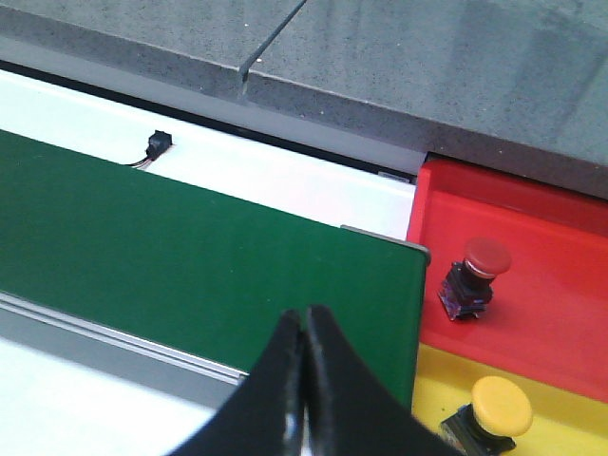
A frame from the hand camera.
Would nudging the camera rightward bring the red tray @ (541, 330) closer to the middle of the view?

yes

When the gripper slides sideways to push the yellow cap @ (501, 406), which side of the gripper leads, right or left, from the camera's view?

right

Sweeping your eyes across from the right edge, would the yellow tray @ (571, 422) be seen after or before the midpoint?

before

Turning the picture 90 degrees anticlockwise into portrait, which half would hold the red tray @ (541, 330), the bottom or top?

top

